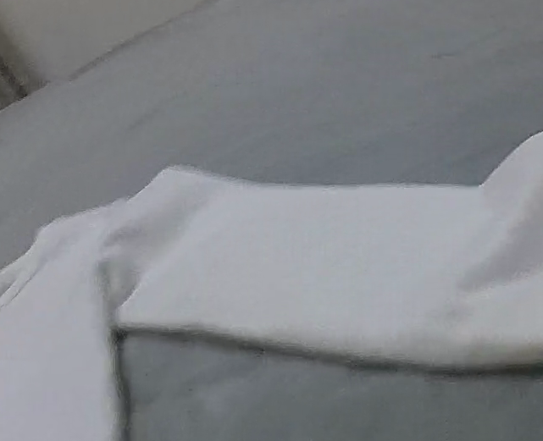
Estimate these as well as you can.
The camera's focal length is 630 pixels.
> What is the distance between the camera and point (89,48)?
243.7 cm
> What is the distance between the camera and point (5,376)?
31.2 cm
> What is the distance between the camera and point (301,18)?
73.1 cm
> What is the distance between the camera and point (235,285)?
27.4 cm
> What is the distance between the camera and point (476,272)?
20.2 cm
